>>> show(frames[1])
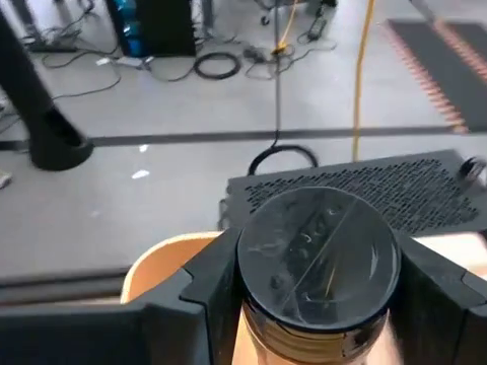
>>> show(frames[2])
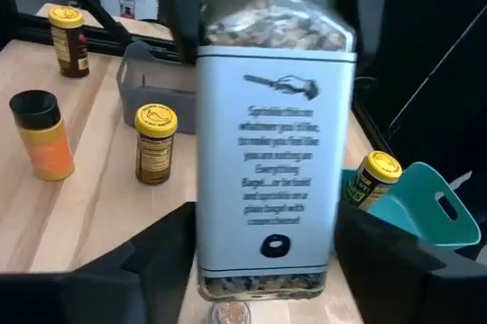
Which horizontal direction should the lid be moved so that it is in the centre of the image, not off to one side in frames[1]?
left

